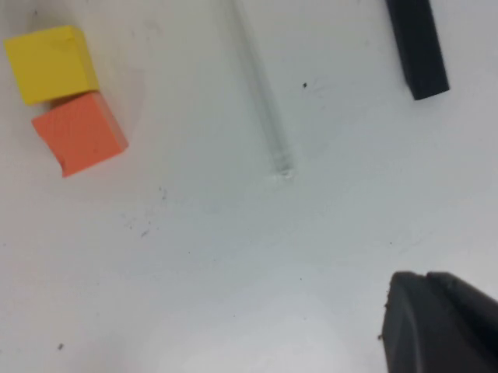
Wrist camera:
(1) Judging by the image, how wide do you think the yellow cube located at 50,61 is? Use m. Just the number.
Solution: 0.044
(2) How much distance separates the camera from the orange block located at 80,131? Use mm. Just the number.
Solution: 275
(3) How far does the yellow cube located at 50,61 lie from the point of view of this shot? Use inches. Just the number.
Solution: 10.8
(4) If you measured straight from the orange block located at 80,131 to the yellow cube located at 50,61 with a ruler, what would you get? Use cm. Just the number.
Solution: 4.4
